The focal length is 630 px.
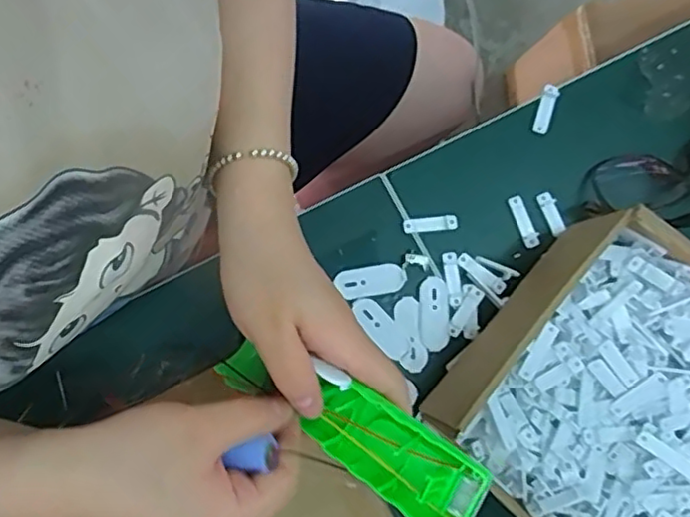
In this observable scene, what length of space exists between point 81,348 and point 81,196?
0.204m

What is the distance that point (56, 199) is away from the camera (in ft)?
0.804

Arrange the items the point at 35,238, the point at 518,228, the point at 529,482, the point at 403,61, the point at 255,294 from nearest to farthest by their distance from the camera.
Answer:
the point at 35,238
the point at 255,294
the point at 529,482
the point at 518,228
the point at 403,61

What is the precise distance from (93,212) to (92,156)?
1.16 inches

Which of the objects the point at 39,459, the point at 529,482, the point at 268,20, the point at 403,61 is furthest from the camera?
the point at 403,61

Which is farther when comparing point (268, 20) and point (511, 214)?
point (511, 214)

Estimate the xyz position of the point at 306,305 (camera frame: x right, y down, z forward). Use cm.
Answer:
(-2.2, 2.4, 33.3)

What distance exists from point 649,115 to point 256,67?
0.302 m

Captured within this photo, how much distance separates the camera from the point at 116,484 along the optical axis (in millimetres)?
278

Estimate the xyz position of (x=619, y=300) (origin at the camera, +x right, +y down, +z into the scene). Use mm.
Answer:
(158, 24, 412)

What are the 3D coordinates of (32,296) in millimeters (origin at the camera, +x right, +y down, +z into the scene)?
(-135, 17, 255)

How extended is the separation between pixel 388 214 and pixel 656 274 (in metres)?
0.165

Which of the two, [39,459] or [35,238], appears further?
[39,459]

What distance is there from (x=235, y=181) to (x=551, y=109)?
0.257 meters

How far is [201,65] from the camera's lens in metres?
0.292

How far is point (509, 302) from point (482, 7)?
0.979 meters

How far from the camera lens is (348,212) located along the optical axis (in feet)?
1.518

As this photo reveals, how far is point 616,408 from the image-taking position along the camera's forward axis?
0.429m

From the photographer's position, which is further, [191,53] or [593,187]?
[593,187]

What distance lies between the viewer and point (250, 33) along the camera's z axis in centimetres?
36.5

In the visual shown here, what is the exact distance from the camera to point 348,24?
0.660 m

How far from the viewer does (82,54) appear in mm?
216

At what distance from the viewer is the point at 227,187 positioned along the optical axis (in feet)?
1.139
